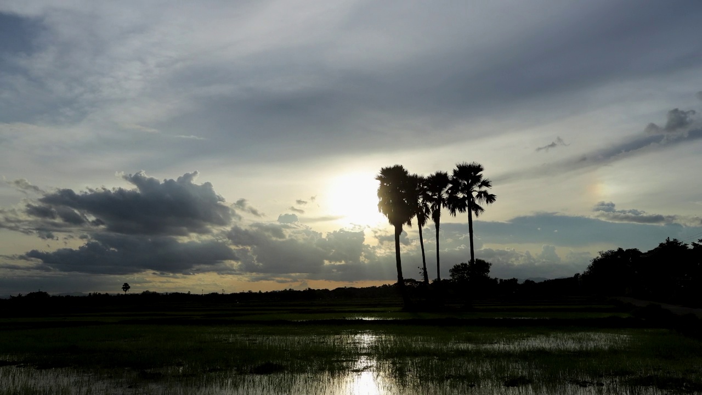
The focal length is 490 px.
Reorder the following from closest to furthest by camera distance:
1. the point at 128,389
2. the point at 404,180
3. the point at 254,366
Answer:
the point at 128,389 → the point at 254,366 → the point at 404,180

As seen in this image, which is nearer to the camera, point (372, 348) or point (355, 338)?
point (372, 348)

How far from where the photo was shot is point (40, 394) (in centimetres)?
1441

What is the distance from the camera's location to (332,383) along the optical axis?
15953 mm

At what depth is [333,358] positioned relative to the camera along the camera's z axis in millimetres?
21078

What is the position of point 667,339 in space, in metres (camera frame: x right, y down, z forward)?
(16.18, 7.24, 25.23)

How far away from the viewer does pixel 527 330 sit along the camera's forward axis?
32.5m

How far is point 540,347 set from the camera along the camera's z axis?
23.3m

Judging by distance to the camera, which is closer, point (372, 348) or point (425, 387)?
point (425, 387)

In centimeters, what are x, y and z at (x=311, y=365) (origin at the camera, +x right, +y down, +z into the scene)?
(-153, 656, 1927)

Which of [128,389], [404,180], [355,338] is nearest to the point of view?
[128,389]

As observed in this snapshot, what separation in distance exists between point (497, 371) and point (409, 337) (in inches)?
478

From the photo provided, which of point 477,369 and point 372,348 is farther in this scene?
point 372,348

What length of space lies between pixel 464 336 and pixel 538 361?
1042 centimetres

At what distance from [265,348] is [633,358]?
1615 centimetres

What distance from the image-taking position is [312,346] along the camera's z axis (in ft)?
82.6

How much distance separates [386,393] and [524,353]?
376 inches

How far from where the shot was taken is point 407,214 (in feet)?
205

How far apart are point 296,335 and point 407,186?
34.7 meters

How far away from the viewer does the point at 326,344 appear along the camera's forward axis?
86.2 feet

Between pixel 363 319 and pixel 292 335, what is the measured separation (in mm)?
13761

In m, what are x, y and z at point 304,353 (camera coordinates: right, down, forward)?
(-2.15, 7.13, 22.66)

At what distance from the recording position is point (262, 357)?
21.1 meters
